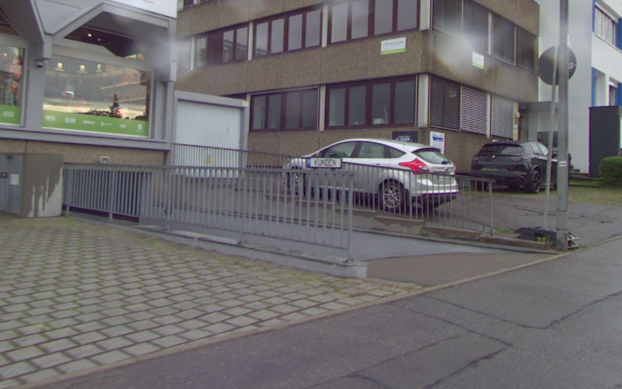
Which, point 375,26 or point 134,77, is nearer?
point 134,77

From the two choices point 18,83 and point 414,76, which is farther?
point 414,76

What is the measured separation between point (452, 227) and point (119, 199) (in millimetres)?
5846

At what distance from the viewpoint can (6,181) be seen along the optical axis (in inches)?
427

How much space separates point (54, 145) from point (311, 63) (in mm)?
12150

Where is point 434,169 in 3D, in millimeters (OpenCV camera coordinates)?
(2117, -438, 10114)

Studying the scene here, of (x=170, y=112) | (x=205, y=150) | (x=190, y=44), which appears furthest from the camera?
(x=190, y=44)

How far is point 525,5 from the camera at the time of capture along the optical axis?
82.6 ft

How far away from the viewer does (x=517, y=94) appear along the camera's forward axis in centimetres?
2488

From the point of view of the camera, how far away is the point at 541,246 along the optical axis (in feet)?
29.6

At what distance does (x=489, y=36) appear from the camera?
22.8 metres

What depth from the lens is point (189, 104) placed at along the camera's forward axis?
52.3 feet

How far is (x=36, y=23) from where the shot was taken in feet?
38.0

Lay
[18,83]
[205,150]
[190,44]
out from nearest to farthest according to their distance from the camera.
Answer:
[18,83] < [205,150] < [190,44]

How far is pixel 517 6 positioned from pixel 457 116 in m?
7.05

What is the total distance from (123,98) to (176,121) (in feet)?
6.30

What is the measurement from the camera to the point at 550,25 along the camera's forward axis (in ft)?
87.9

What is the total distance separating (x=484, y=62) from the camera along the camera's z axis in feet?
73.1

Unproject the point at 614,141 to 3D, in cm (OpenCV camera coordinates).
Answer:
(1276, -224, 2541)

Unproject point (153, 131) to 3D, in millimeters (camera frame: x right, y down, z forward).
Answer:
(-4381, -1668, 15058)

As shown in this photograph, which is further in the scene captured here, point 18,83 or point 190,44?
point 190,44

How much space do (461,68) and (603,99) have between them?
1046cm

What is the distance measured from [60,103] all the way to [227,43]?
1542 cm
